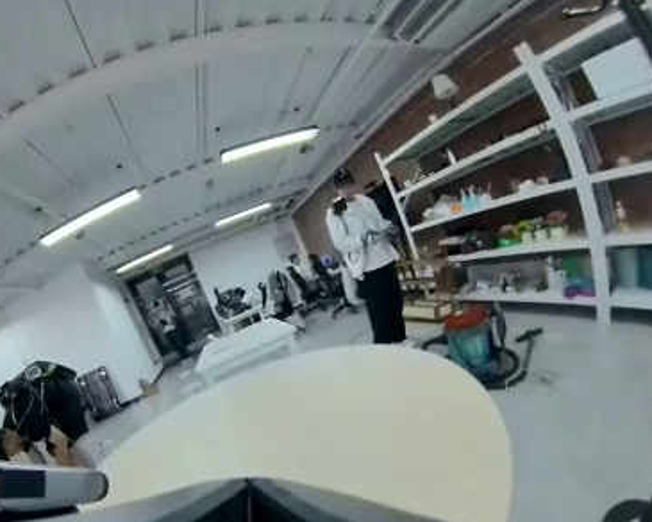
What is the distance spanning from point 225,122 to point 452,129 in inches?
88.99

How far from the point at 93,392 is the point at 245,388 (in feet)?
14.240

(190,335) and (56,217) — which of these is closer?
(56,217)

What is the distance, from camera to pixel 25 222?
1840mm

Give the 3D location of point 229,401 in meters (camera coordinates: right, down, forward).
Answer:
(-0.272, 0.406, 0.684)

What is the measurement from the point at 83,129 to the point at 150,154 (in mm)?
908

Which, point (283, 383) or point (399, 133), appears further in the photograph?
point (399, 133)

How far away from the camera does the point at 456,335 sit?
173.6 centimetres

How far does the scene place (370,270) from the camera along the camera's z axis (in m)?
2.314

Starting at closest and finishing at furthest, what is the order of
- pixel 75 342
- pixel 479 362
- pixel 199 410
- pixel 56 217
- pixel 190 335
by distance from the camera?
pixel 199 410, pixel 479 362, pixel 56 217, pixel 75 342, pixel 190 335

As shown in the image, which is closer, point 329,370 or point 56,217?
point 329,370

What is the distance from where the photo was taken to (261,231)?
5149 mm

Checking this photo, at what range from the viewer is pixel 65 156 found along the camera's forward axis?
167.5 cm

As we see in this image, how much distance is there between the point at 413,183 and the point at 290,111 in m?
1.628

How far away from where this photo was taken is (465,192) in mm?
2666

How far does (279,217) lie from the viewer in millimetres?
5369

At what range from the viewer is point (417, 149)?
306.8cm

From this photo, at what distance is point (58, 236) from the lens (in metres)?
1.902

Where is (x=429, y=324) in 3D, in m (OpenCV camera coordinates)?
(1.125, 0.627, 2.907)

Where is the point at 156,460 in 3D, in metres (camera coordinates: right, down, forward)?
(-0.382, 0.456, 0.430)

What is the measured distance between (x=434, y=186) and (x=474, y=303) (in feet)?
4.510

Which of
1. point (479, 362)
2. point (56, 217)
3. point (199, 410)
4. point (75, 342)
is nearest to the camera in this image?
point (199, 410)

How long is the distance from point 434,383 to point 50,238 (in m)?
3.160
